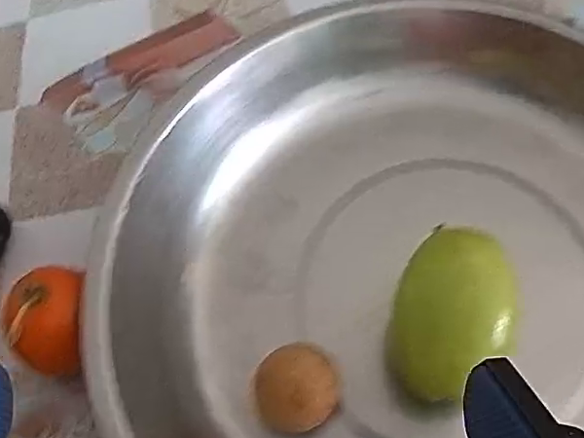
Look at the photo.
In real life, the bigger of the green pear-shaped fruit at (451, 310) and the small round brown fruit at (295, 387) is the green pear-shaped fruit.
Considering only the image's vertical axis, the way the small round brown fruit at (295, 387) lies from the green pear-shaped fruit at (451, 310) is down.
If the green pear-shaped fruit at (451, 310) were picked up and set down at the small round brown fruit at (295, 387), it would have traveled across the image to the left.
